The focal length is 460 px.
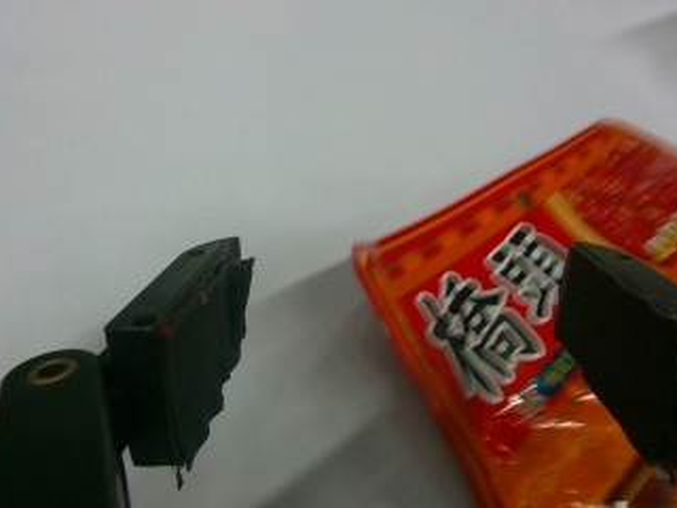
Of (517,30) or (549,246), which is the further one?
(517,30)

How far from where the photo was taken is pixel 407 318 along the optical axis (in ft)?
0.386

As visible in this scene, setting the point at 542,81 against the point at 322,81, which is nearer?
the point at 322,81

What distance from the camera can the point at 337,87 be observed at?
19.5cm

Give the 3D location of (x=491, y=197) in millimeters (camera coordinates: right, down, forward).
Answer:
(53, -20, 158)

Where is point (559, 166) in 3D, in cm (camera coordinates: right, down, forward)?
(8.8, -3.5, 17.8)

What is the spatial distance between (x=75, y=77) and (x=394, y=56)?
0.134 meters

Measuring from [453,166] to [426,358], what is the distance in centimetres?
9.1

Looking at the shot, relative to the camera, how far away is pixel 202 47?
0.197 m

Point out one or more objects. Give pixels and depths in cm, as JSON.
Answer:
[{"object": "red snack bag", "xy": [536, 367], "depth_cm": 11.8}]

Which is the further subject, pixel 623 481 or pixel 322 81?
pixel 322 81

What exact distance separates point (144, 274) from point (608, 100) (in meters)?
0.227

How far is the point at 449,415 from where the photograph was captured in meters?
0.108

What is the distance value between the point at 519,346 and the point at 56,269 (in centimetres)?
12.8

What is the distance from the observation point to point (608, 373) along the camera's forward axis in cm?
7.9

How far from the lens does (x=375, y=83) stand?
0.660ft

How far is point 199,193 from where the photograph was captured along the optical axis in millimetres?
152

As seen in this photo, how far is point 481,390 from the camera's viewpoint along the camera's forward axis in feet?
0.368
